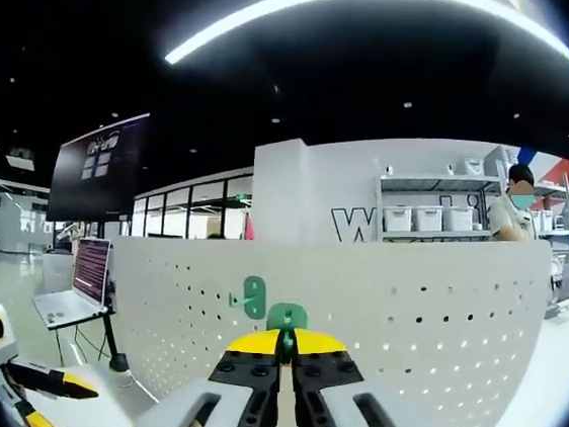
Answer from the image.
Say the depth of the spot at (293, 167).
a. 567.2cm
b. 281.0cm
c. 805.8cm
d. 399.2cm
b
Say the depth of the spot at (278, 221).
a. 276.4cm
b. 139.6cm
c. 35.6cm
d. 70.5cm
a
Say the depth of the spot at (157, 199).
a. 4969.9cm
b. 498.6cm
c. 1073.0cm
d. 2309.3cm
b
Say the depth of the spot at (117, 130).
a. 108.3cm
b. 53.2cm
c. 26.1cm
b
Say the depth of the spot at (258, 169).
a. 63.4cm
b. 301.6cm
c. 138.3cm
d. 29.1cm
b
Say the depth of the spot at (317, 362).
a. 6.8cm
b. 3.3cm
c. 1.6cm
a
